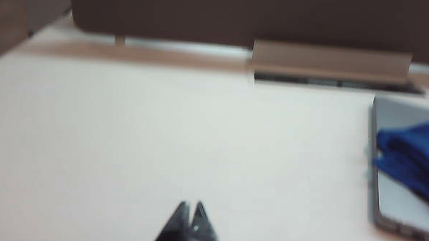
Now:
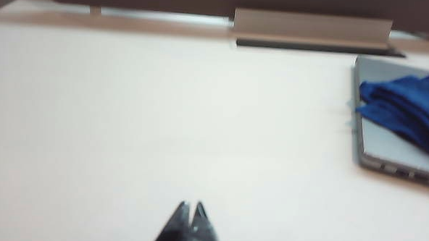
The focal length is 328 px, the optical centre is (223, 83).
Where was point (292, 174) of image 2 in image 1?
[307, 234]
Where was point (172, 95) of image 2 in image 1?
[191, 138]
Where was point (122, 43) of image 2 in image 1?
[145, 77]
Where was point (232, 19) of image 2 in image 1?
[251, 49]
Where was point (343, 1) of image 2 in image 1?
[362, 35]
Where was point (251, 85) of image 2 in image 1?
[269, 127]
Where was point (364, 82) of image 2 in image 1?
[381, 131]
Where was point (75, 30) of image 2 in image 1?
[100, 62]
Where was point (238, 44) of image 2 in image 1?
[255, 77]
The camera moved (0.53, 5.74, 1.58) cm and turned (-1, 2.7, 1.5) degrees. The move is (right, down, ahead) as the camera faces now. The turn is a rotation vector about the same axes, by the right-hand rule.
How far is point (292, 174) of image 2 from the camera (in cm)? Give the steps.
Same point in image 1: (307, 234)
Lens distortion: small
With the camera's turn undone = (307, 234) rotated by (1, -2.7, -1.5) degrees = (294, 223)
Shift in y = 223 − 174 = 49 px
Pixels from centre = 223 − 83 = 140 px
Depth = (focal length × move down − pixels from centre × move ahead) / shift = (328 × 5.74 − 140 × 1.58) / 49 = (1882.72 − 221.2) / 49 = 1661.52 / 49 = 33.9 cm
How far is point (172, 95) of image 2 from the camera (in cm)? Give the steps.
Same point in image 1: (191, 138)
Lens distortion: small
With the camera's turn undone = (191, 138) rotated by (1, -2.7, -1.5) degrees = (177, 133)
Shift in y = 133 − 95 = 38 px
Pixels from centre = 133 − 83 = 50 px
Depth = (focal length × move down − pixels from centre × move ahead) / shift = (328 × 5.74 − 50 × 1.58) / 38 = (1882.72 − 79) / 38 = 1803.72 / 38 = 47.5 cm
